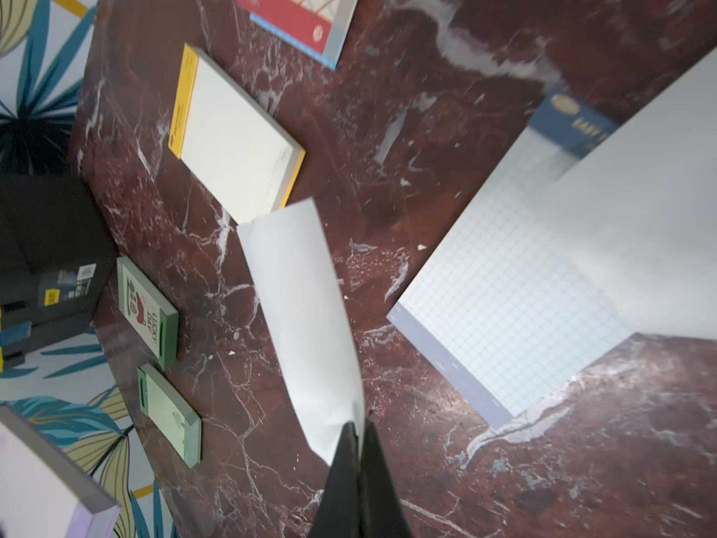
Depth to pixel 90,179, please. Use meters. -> 0.47 meters
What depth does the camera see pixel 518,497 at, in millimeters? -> 199 millimeters
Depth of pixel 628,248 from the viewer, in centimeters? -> 13 centimeters
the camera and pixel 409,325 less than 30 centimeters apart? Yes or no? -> yes
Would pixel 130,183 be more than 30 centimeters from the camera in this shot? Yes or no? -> yes
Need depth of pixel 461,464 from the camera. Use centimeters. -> 22 centimeters
